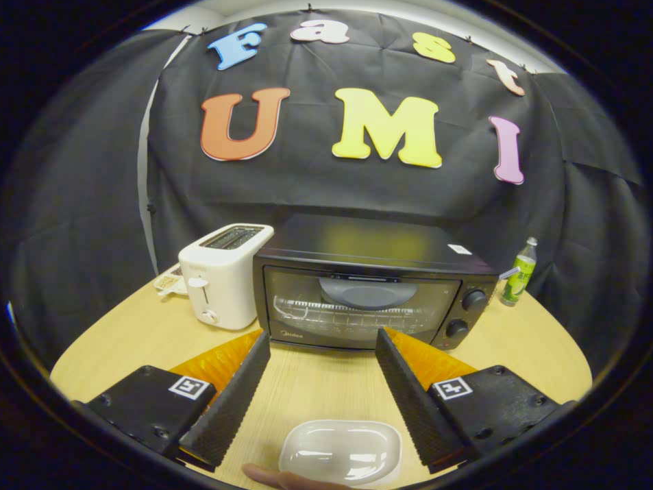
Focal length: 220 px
Find the real distance, not the image one, between point x=510, y=208 and the black toaster oven at x=365, y=289.
A: 75.0 cm
B: 52.2 cm
A
Along the viewing direction, how far away is the black toaster oven at x=365, y=289?
A: 23.9 cm
B: 16.7 cm
A
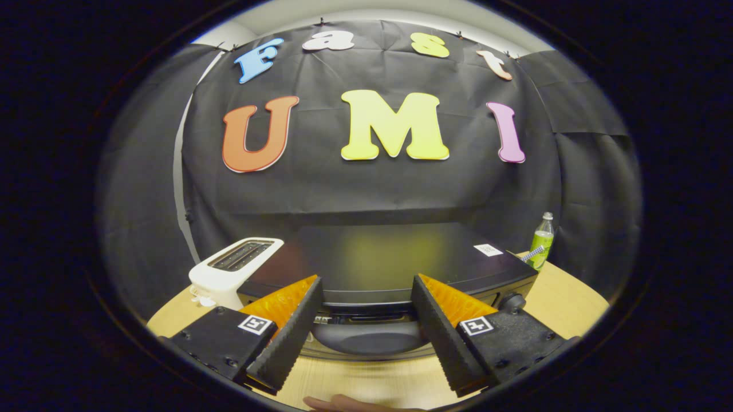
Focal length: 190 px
Find the real distance, not the image one, between point x=345, y=178 and point x=374, y=290.
A: 41.8 cm
B: 413.7 cm
C: 192.7 cm
D: 89.8 cm
A
Along the viewing direction, how far away is the white slot toaster at x=232, y=272?
A: 29.3 cm
B: 20.5 cm
B
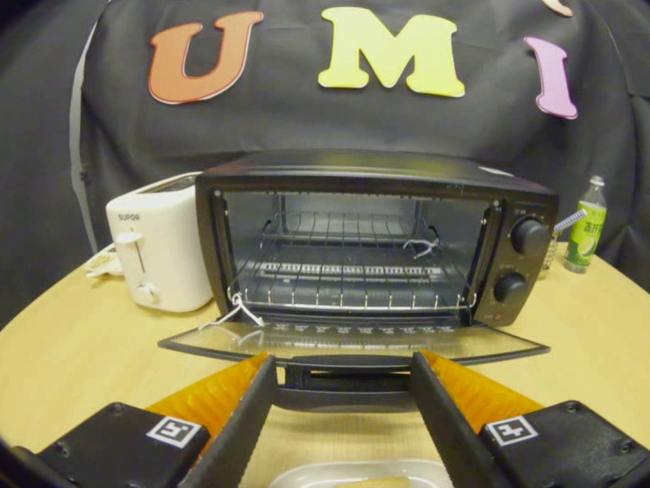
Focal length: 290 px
Find the real distance, not the image one, between the bottle at x=587, y=224 and the white toaster at x=161, y=246.
A: 31.4 cm
B: 44.9 cm
C: 21.9 cm
D: 64.2 cm
D
Along the viewing direction, how far away is point x=563, y=314?
A: 30.1 cm
B: 56.9 cm
C: 15.9 cm
D: 107.5 cm
A
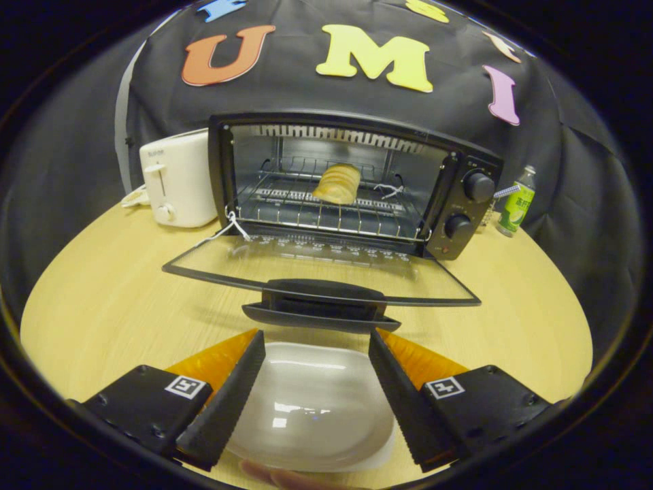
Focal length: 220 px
Find the real distance, not the image one, between the oven door at x=321, y=269 and the white dish at x=314, y=408.
A: 35.4 cm
B: 17.6 cm
B
Along the viewing direction, how far away is point x=477, y=331?
A: 9.0 cm
B: 19.5 cm
B
